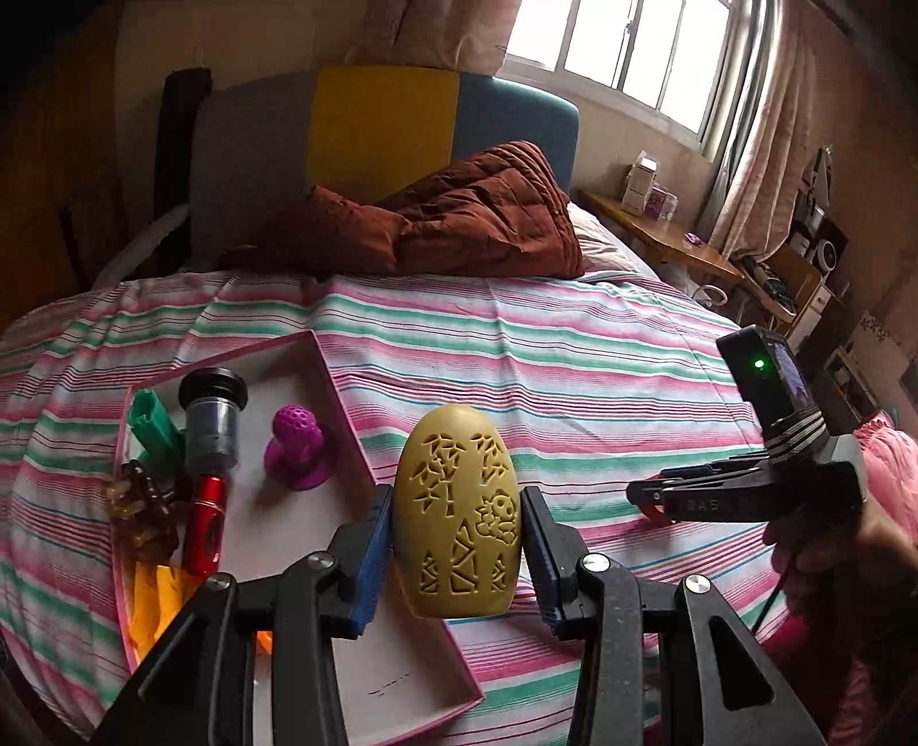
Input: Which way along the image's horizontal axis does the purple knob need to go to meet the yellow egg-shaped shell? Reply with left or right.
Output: Right.
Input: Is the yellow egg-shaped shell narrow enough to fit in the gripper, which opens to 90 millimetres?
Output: Yes.
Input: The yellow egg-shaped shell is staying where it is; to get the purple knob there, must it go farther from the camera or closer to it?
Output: Closer.
